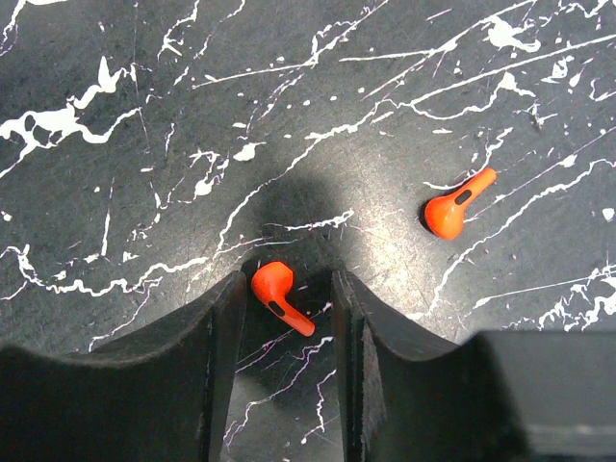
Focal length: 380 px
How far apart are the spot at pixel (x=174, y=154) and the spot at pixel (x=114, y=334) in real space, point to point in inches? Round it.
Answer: 3 inches
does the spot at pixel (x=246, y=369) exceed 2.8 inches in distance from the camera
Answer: yep
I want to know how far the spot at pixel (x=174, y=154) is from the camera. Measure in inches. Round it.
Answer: 6 inches
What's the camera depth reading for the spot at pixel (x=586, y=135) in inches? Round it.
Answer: 6 inches
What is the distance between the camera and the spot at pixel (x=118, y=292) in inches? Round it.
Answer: 6 inches
